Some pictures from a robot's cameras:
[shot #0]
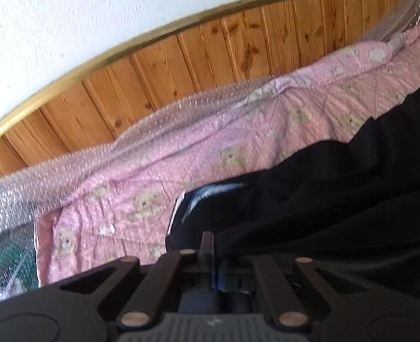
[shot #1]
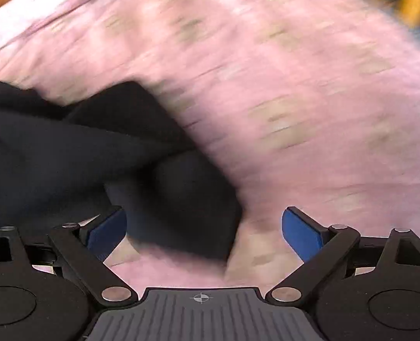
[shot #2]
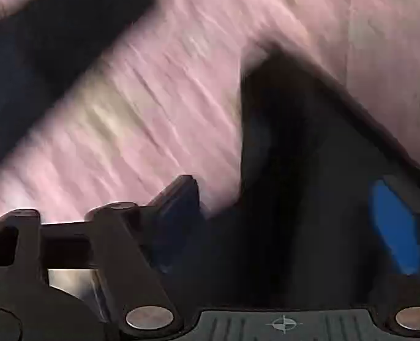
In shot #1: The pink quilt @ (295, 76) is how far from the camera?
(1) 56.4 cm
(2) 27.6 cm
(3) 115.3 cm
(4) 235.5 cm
2
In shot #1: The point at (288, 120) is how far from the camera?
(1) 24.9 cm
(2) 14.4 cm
1
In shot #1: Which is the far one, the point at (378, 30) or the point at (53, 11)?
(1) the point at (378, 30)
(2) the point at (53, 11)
2
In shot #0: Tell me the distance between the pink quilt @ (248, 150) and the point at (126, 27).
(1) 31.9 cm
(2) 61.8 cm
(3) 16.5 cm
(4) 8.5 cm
1
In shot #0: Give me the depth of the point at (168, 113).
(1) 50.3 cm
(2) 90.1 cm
1
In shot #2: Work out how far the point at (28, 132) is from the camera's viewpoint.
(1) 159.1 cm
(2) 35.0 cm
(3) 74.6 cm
2
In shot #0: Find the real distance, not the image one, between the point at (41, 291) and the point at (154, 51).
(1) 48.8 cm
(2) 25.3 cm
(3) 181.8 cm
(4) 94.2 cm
1
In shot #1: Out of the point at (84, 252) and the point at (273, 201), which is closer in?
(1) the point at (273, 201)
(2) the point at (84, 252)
2
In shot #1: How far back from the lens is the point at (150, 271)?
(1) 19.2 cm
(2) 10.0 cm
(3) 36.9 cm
1
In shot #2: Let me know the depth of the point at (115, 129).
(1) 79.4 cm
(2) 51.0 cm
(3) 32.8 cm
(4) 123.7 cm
3
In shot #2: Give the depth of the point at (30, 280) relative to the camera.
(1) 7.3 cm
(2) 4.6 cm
1
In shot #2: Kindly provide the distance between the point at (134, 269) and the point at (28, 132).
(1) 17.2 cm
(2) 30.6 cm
2
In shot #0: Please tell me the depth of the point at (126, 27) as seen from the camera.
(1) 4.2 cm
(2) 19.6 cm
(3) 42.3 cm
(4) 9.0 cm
3
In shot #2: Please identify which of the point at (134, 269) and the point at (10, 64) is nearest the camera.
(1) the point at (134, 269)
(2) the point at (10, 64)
1
